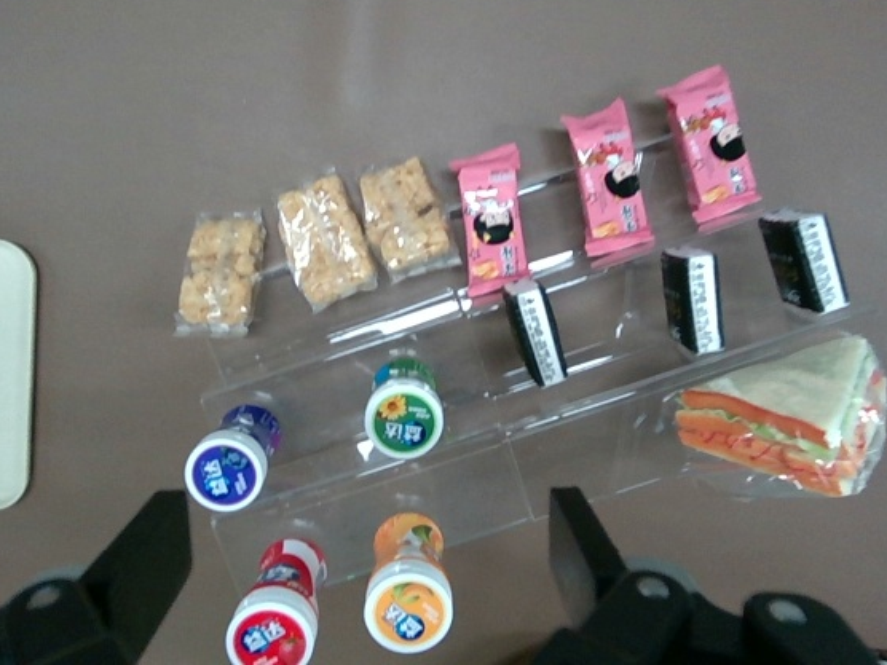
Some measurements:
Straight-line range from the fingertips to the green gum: 11 inches.
